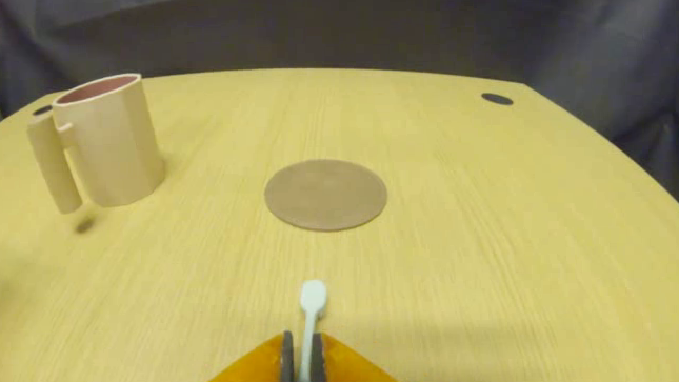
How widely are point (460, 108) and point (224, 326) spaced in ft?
1.43

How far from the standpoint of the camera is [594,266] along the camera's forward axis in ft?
0.67

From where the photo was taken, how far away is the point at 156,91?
20.62 inches

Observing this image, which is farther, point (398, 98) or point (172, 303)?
point (398, 98)

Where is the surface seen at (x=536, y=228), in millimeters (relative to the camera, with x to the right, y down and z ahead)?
(162, 34, 243)

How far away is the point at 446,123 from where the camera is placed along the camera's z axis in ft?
1.35

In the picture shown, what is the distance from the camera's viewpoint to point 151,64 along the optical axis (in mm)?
580

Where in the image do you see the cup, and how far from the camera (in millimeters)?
(103, 140), 219 millimeters

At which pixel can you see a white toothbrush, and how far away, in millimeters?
(311, 314), 172 millimeters

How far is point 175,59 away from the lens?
1.902 feet

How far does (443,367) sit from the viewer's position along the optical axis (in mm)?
150

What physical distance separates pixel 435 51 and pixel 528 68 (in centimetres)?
20.5

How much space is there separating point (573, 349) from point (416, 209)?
170 millimetres

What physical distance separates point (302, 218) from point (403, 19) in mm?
498

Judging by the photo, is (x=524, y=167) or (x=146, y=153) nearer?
(x=146, y=153)

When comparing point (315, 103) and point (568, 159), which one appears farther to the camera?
point (315, 103)

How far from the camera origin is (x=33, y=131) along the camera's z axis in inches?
5.93

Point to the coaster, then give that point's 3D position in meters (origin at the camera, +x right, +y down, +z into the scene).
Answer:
(325,195), at (-0.011, 0.004, 0.274)

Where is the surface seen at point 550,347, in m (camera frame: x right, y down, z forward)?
(0.129, 0.104, 0.153)

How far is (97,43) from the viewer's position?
1.739 ft
